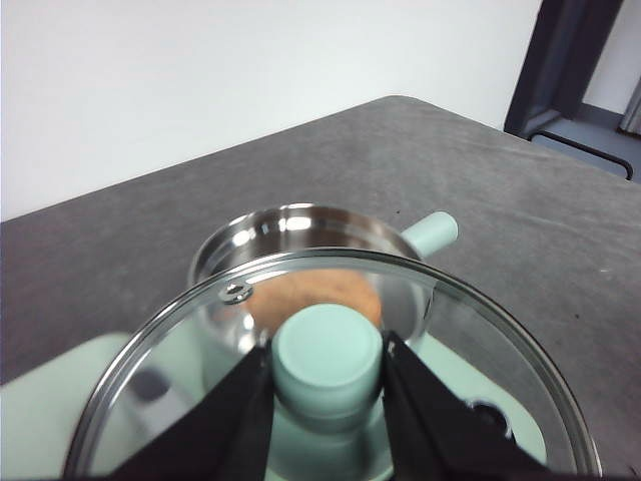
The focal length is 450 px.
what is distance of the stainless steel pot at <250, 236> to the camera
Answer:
13.3 inches
